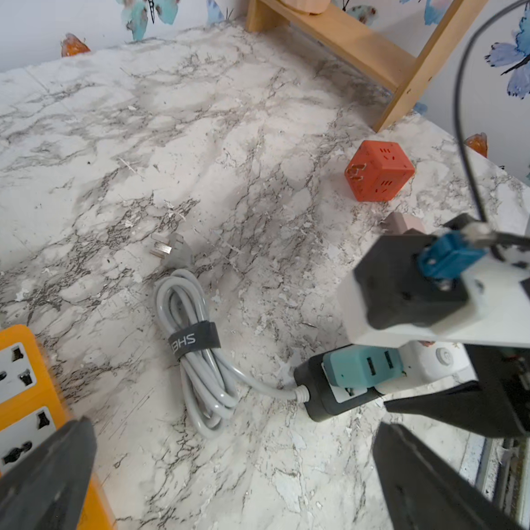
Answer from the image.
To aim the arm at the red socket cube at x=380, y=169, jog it 19.7 centimetres to the right and 0.9 centimetres up.
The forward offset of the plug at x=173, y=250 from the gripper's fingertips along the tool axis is 23.3 centimetres.
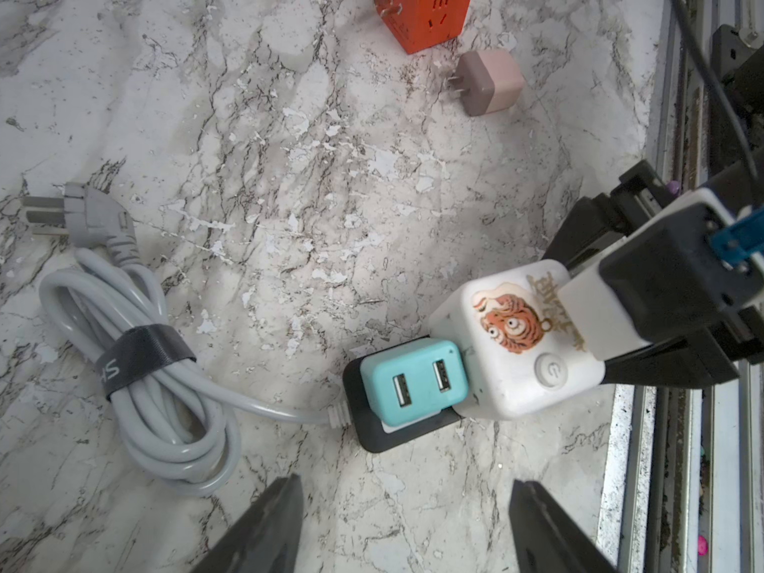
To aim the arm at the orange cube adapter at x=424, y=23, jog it 1.7 centimetres to the right and 15.7 centimetres up.
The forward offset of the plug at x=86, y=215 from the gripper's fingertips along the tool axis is 13.0 centimetres.
